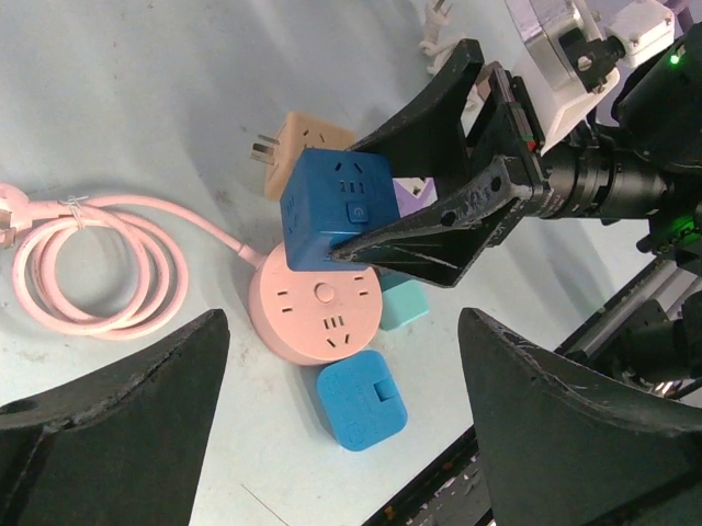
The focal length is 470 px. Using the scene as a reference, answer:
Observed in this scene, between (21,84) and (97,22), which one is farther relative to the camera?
(97,22)

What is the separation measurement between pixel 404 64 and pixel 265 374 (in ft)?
1.265

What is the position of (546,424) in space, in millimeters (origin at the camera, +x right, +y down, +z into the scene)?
(35, 29, 84)

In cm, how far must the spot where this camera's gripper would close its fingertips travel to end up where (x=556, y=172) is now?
17.5

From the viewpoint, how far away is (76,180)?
1.070ft

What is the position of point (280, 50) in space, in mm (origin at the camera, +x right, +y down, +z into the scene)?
(-69, -206, 457)

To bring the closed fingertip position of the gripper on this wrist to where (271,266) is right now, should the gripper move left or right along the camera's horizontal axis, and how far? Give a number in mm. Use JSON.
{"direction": "left", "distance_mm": 55}

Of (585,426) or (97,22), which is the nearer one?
(585,426)

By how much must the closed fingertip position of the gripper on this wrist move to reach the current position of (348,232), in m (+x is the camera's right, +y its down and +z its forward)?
(0.001, -0.035, 0.123)

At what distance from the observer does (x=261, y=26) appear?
0.456m

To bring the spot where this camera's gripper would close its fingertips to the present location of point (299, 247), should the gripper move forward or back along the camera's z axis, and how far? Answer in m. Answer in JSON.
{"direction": "forward", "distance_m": 0.137}

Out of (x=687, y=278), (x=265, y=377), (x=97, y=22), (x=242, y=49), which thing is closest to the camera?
(x=265, y=377)

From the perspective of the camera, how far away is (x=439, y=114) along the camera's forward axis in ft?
0.941

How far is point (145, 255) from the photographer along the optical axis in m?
0.315

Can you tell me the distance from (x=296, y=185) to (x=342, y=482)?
215 mm

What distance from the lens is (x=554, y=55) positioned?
20.2 cm

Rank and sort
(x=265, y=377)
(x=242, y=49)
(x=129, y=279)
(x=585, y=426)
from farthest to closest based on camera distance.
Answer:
(x=242, y=49) → (x=265, y=377) → (x=129, y=279) → (x=585, y=426)

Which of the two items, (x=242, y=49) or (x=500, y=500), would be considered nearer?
(x=500, y=500)

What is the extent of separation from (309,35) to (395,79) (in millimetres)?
104

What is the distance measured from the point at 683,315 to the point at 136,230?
1.667 feet

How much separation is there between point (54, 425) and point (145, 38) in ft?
1.348

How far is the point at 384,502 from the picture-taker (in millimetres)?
350

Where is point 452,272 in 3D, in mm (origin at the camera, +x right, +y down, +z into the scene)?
(62, 6, 287)

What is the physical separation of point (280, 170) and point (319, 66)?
176mm

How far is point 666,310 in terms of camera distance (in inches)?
24.23

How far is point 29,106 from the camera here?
32.8 cm

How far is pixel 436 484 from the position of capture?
14.77 inches
